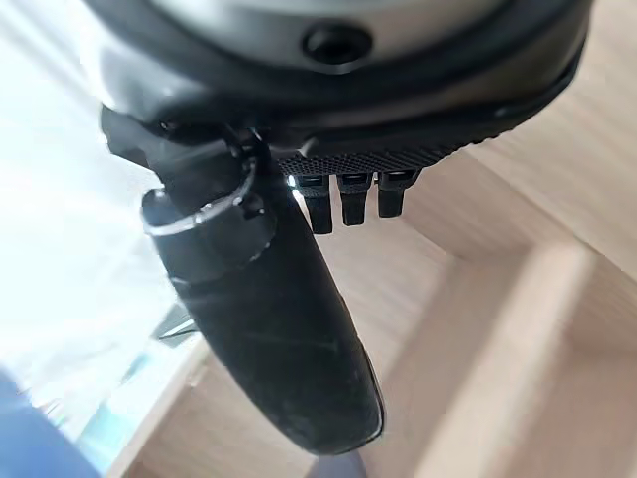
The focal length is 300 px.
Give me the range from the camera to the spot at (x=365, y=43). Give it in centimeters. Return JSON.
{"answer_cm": 4.5}

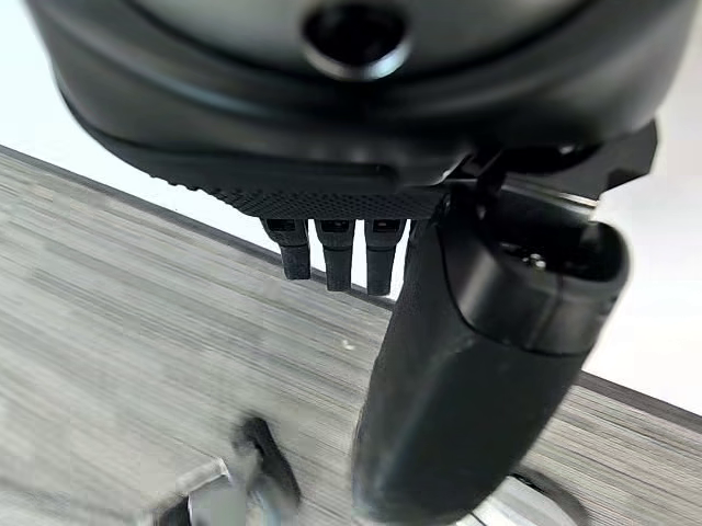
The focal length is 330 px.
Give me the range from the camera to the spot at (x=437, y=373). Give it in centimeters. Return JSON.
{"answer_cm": 6.2}

